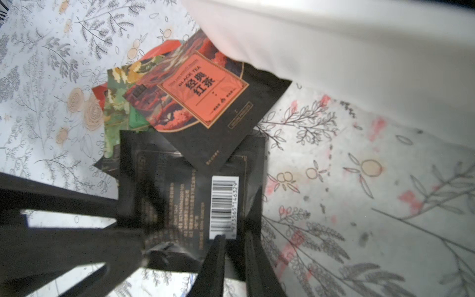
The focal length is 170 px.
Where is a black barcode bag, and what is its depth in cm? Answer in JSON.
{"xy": [187, 206], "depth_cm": 10.1}
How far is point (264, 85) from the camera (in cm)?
10.3
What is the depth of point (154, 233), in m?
0.102
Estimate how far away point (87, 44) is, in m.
0.191
